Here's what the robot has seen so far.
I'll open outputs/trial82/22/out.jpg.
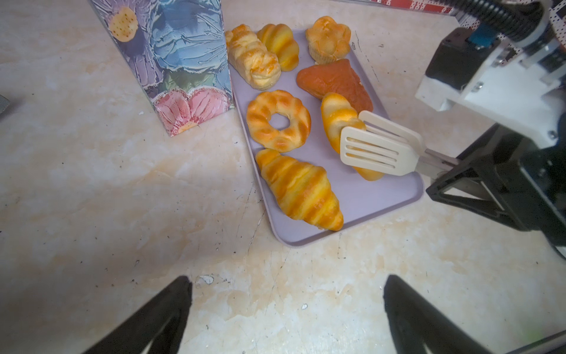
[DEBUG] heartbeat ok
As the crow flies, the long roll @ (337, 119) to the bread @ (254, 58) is 17cm.
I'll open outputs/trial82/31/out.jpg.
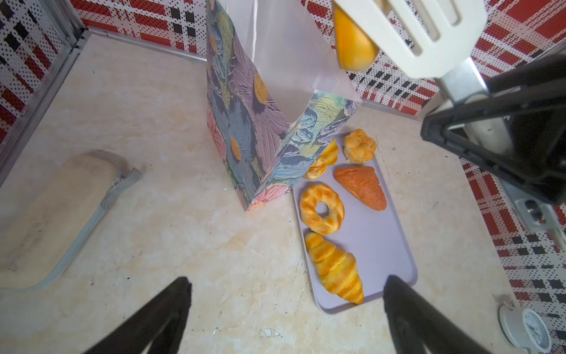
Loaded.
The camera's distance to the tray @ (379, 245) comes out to 46cm.
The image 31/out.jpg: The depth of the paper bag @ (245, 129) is 26cm.
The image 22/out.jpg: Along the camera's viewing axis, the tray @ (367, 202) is 32cm out.
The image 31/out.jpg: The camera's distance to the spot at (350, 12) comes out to 11cm.
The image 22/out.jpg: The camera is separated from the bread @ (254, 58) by 32cm.
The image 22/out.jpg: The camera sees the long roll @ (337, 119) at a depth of 26cm.
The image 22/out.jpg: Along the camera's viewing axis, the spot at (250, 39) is 33cm out.
